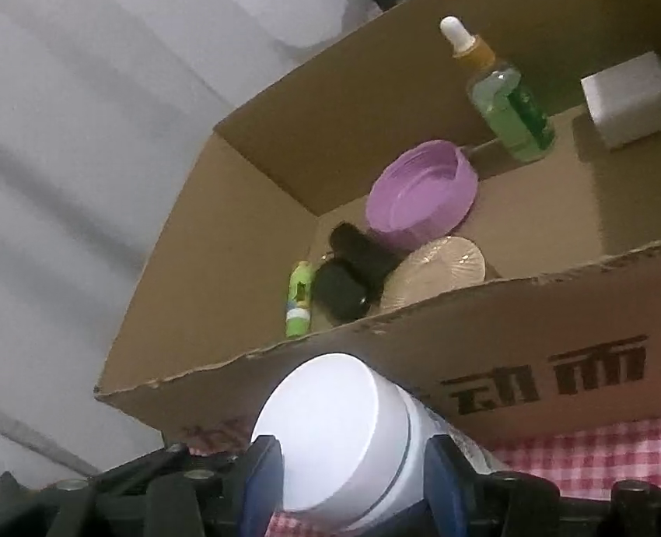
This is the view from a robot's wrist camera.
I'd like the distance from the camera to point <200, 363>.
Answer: 33.7 cm
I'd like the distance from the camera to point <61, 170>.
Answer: 119.2 cm
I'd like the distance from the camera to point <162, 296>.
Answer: 33.0 cm
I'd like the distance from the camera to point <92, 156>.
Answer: 124.1 cm
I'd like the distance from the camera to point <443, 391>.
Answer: 19.6 cm
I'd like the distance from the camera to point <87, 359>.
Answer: 117.6 cm
